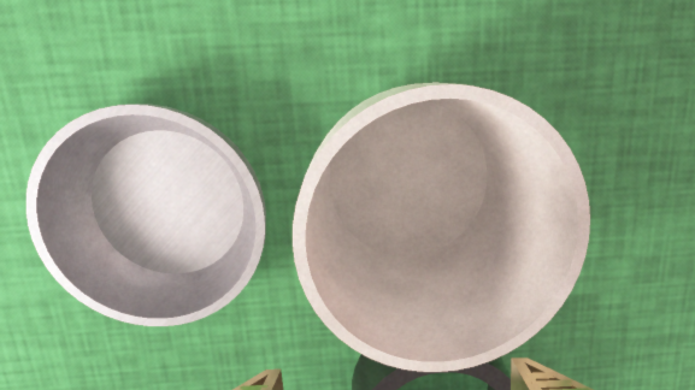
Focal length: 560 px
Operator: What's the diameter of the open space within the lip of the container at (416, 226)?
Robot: ~4 inches.
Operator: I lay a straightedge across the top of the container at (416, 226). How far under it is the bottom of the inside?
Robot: ~4 inches.
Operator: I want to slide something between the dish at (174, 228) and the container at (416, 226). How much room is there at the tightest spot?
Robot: ~1 inch.
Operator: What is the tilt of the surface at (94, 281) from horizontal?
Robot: ~80 degrees.
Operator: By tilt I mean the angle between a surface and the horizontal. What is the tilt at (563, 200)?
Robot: ~89 degrees.
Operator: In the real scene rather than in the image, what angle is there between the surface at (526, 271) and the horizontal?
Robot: ~88 degrees.
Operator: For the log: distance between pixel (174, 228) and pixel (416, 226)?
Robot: ~5 inches.
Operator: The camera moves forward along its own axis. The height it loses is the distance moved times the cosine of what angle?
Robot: ~13 degrees.
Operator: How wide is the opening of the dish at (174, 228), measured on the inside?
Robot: ~4 inches.
